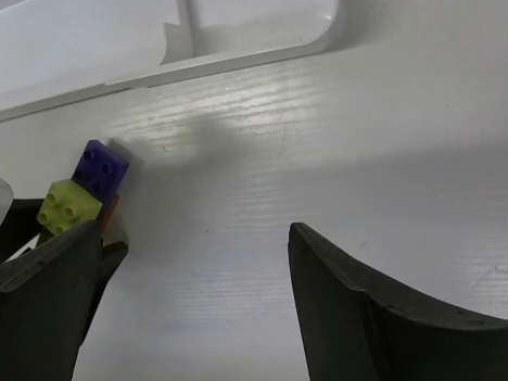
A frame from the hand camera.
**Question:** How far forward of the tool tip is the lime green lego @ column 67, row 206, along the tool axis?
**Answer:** approx. 8.1 centimeters

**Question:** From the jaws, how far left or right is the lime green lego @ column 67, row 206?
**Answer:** 8.7 centimeters left

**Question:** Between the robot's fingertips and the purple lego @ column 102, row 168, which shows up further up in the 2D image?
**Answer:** the purple lego @ column 102, row 168

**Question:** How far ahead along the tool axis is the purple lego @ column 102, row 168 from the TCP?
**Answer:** approx. 10.6 centimeters

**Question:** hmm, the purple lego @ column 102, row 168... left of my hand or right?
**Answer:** left

